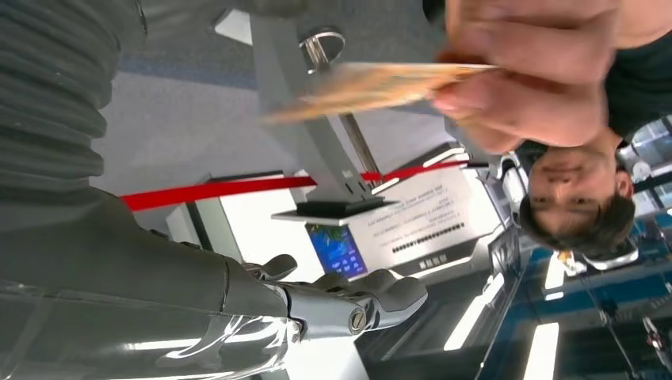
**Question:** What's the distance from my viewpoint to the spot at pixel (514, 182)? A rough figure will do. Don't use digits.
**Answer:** one hundred seventy centimetres

